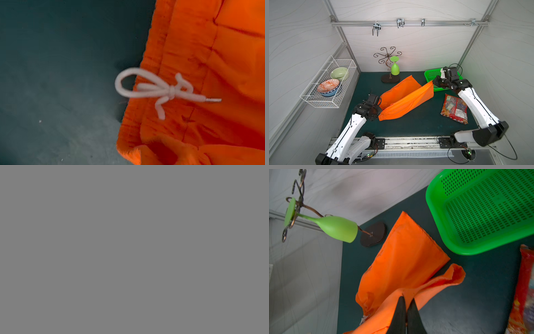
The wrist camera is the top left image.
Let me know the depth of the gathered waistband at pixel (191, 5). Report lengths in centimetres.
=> 19.6 centimetres
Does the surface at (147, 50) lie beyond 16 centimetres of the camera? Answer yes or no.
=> Yes
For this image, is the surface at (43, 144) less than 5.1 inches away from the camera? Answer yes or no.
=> No
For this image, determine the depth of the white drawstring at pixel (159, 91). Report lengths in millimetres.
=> 204 millimetres
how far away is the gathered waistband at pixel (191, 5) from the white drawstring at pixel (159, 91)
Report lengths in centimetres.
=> 7.7 centimetres
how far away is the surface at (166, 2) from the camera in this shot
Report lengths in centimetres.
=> 20.0 centimetres
